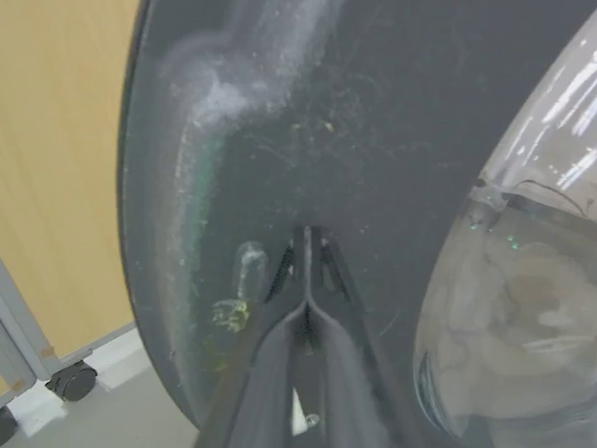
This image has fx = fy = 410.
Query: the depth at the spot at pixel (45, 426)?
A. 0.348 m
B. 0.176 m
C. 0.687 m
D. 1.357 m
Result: C.
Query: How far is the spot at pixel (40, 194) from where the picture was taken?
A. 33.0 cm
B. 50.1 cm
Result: B.
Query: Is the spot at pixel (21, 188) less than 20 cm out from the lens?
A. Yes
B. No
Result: B.
